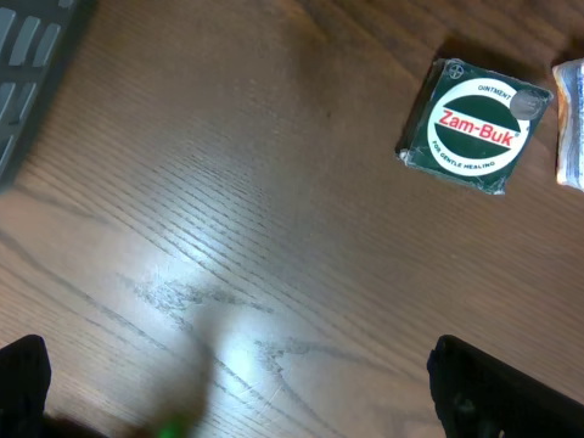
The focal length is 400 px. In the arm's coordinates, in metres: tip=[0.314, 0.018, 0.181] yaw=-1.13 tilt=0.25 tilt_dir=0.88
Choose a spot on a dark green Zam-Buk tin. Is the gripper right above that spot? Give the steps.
Dark green Zam-Buk tin: pixel (479, 113)
Where the gripper would land: (263, 204)
Gap right in the image: about 0.124 m
Gap up in the image: about 0.064 m
Image right, in the arm's axes = (cos(yaw), sin(yaw)) = (cos(-1.13), sin(-1.13)) = (0.427, -0.904)
Image up, in the arm's axes = (-sin(yaw), cos(yaw)) = (0.904, 0.427)
Move = gap right * image right + gap up * image up = 0.124 * (0.427, -0.904) + 0.064 * (0.904, 0.427) = (0.111, -0.085) m
Target = tip + move = (0.314, 0.018) + (0.111, -0.085) = (0.425, -0.067) m
Distance to move = sqrt(0.111^2 + (-0.085)^2) = 0.140 m
Lined up (within 0.02 m)? 0.140 >= 0.02, so no
